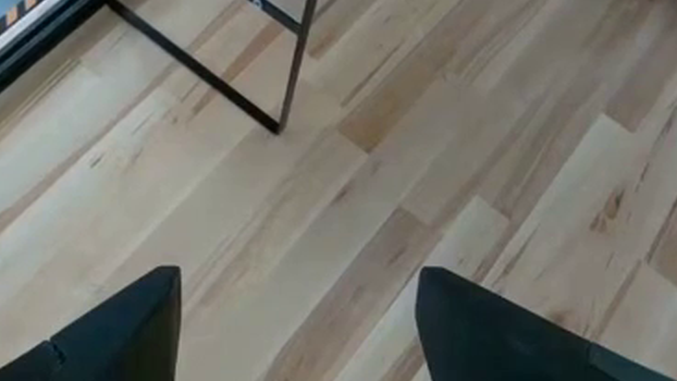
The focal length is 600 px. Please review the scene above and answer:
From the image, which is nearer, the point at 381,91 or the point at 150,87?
the point at 150,87

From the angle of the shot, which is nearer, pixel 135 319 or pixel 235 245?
pixel 135 319

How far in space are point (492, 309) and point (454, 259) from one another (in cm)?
41.6

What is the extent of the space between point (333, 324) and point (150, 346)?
0.39 meters

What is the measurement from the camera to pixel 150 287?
0.09m

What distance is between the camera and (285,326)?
17.85 inches

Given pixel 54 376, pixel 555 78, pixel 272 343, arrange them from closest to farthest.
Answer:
pixel 54 376, pixel 272 343, pixel 555 78

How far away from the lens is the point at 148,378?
0.08m

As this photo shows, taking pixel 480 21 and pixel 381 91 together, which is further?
pixel 480 21

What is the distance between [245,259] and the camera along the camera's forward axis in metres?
0.47

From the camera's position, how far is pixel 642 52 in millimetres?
610

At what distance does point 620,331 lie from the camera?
1.642ft

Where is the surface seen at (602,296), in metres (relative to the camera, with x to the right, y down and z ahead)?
(0.207, 0.085, 0.508)

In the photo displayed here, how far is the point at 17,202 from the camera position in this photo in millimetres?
447

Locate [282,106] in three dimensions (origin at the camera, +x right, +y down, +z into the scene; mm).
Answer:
(-46, -66, 470)

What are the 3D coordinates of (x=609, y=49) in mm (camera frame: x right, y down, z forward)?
(253, -134, 605)

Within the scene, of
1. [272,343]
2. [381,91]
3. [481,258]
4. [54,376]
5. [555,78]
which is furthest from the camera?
[555,78]

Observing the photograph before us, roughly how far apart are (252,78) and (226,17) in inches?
2.72

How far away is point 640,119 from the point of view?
1.904ft

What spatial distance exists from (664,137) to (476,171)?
18.2cm

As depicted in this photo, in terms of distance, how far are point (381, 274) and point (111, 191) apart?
0.742ft

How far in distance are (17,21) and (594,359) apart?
550mm

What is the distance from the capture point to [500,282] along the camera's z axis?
19.58 inches
